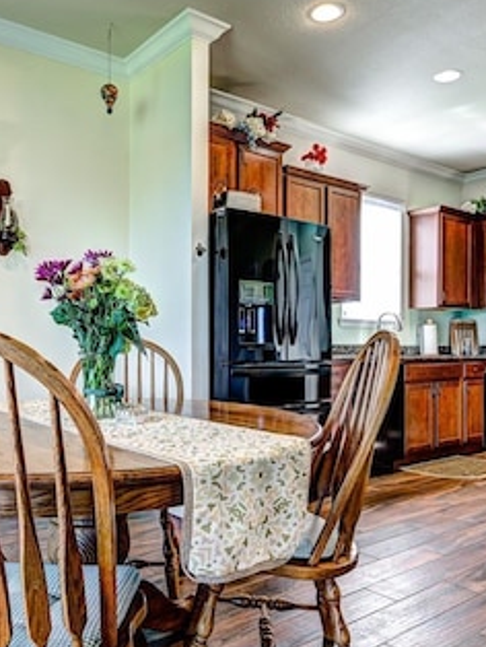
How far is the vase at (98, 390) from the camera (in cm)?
180.9
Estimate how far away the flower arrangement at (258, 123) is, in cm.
390.0
